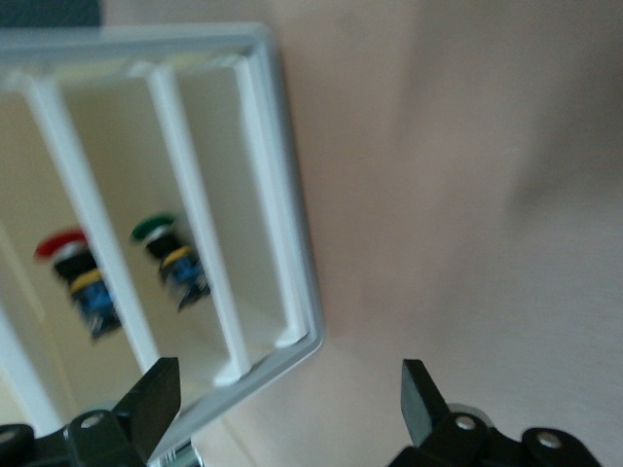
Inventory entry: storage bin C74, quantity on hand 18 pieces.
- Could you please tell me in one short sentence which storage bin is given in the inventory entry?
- The storage bin is C74.
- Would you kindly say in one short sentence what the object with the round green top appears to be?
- It appears to be a push button switch with a black and blue body.
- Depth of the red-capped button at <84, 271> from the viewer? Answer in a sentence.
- The camera is 11 inches from the red-capped button at <84, 271>.
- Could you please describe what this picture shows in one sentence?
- A white divided tray on a pale surface holds two small parts that look like push buttons, one with a red cap and one with a green cap.
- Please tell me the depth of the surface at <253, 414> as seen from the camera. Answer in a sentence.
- I'd say 25 inches.
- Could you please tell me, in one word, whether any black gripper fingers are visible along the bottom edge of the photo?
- Yes
